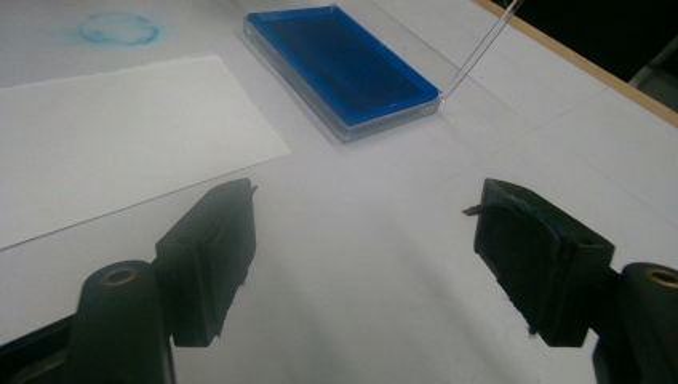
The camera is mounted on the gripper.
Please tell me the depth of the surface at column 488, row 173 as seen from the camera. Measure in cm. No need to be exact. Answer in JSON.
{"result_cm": 23}

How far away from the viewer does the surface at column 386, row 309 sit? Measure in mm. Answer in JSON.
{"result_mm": 151}

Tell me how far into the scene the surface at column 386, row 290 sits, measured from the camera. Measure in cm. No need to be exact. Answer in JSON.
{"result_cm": 16}

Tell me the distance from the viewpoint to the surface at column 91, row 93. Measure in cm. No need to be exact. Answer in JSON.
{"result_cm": 20}

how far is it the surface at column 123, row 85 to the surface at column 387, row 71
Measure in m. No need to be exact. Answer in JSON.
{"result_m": 0.17}

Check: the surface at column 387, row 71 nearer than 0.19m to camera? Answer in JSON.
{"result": false}

